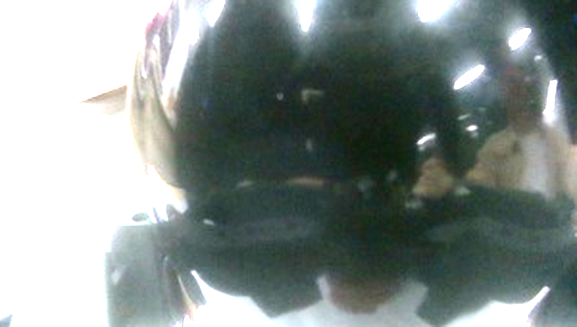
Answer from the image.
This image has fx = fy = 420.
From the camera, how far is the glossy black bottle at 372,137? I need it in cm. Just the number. 5.3
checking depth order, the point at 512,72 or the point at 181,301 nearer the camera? point at 512,72
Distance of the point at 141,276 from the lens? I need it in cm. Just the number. 7.8
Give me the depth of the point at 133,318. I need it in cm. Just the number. 8.0
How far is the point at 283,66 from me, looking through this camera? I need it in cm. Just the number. 5.3
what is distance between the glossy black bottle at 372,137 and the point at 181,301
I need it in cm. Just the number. 5.5
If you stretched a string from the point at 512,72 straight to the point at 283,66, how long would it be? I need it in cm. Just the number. 3.0
